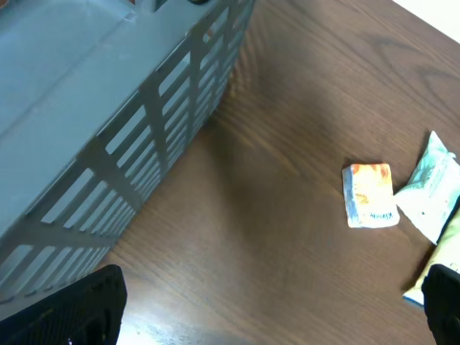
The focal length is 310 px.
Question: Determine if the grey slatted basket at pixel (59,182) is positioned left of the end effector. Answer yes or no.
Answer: Yes

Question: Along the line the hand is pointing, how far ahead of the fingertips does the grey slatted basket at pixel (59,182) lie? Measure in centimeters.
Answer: 3.2

